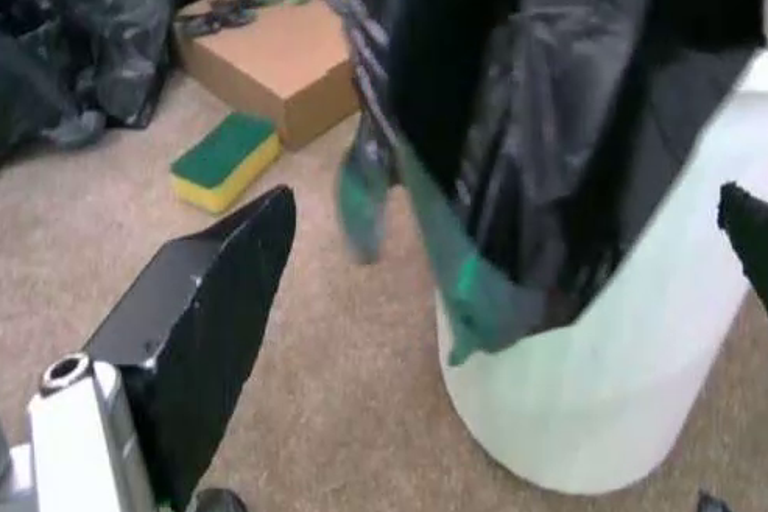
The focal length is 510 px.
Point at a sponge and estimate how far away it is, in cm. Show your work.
Position in the image: (214, 173)
Edges: (203, 138), (248, 183)
Size in the image = √((248 − 203)² + (183 − 138)²) = 64 px
Real size ≈ 7.3 cm
Depth = focal length × real size ÷ size in the image = 510 × 7.3 ÷ 64 = 58.2 cm
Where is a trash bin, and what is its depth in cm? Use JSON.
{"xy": [580, 406], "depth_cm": 30.0}
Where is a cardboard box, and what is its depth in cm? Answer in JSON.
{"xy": [279, 69], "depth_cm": 63.4}
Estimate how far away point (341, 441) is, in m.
0.38
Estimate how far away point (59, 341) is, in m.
0.43
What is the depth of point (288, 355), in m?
0.43
